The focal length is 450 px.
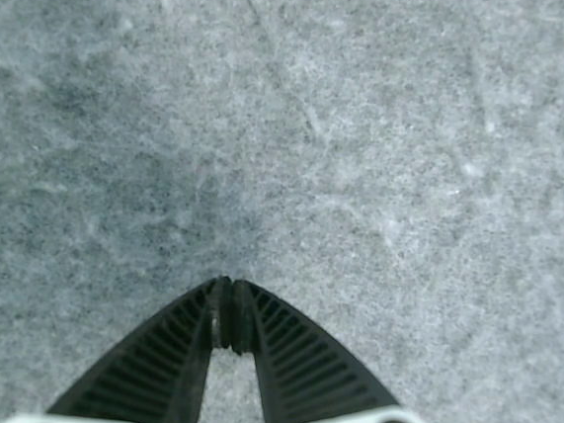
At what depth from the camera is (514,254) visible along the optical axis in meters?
0.14

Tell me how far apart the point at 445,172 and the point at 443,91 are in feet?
0.08

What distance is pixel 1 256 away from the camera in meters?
0.13

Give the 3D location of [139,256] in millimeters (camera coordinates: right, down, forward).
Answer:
(-42, 13, 133)

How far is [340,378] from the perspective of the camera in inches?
3.50

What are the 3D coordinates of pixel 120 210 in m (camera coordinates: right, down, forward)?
(-0.048, 0.000, 0.133)

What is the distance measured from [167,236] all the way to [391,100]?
0.08 metres

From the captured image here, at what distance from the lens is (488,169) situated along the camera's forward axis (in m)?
0.14

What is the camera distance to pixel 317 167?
0.14m

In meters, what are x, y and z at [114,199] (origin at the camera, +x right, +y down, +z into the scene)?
(-0.050, -0.004, 0.133)

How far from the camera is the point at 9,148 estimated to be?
0.13 m

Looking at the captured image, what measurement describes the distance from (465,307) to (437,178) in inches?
1.58

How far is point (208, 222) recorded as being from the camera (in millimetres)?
134

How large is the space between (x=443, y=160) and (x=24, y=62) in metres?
0.13

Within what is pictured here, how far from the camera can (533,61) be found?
0.14m

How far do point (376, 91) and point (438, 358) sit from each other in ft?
0.27

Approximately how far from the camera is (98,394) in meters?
0.08
